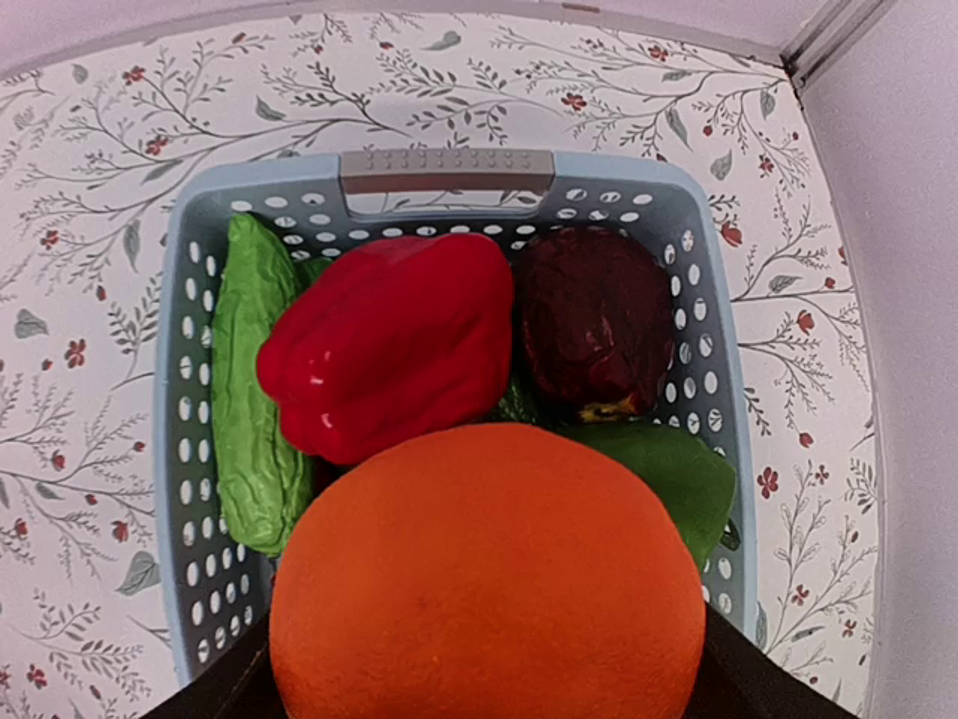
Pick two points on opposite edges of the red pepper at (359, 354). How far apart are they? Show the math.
Actual span ≈ 9.0 cm
Opposite edges: (264, 389), (513, 298)
Apparent span = sqrt((513 - 264)^2 + (389 - 298)^2) = 265 px
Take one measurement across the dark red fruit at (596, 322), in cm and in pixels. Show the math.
Actual span ≈ 6.1 cm
Opposite edges: (520, 330), (671, 316)
Apparent span = sqrt((671 - 520)^2 + (330 - 316)^2) = 152 px
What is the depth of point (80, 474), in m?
0.210
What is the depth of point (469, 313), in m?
0.165
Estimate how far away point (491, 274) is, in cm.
17.0
